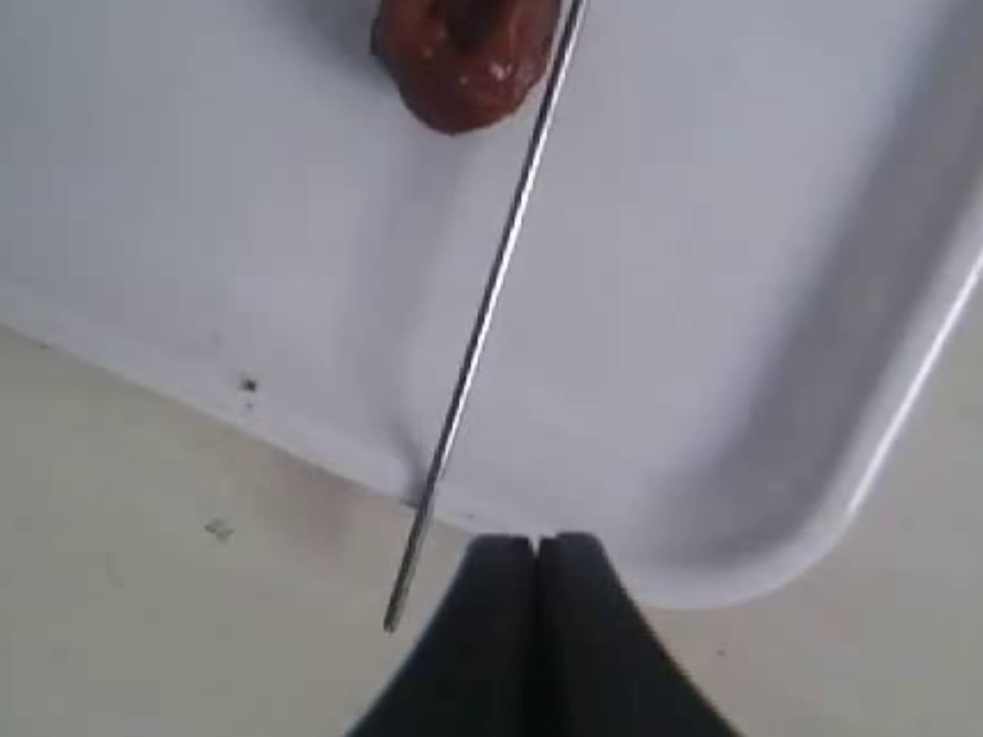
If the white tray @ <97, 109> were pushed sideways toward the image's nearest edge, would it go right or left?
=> left
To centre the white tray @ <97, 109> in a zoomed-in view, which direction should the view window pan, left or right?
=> left
